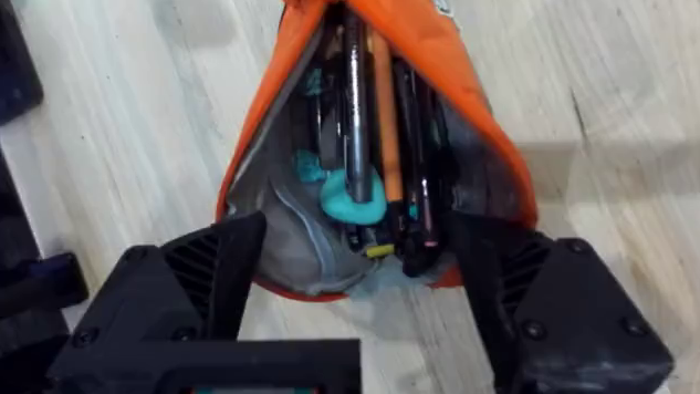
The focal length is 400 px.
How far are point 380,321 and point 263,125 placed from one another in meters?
0.162

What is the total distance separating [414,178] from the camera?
232 millimetres

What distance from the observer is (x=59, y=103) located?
1.121 feet

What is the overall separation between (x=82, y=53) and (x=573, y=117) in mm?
366

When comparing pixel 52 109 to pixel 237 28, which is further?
pixel 52 109

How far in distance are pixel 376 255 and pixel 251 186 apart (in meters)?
0.092

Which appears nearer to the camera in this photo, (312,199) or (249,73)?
(312,199)

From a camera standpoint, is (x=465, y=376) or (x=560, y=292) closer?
(x=560, y=292)

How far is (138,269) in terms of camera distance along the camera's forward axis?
0.138 metres

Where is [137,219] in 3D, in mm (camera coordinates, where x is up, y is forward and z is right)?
(-19, 335, -175)

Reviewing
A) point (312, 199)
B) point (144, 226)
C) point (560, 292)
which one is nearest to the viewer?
point (560, 292)

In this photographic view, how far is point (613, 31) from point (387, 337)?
0.233 metres

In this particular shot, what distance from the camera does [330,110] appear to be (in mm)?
239

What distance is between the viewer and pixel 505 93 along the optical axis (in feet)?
0.788

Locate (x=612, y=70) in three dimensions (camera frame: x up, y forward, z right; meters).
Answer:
(0.071, 0.223, 0.146)

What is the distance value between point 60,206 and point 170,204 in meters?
0.117

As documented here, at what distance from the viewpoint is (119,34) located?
1.033 feet

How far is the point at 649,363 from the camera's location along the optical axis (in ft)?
0.325

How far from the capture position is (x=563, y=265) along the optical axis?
0.434 ft

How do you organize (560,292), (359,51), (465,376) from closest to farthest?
(560,292)
(359,51)
(465,376)

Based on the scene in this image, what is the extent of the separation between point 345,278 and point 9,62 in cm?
33.9

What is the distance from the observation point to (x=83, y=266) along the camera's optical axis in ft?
1.178

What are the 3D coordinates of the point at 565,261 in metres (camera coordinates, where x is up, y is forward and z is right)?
(-0.021, 0.133, 0.071)
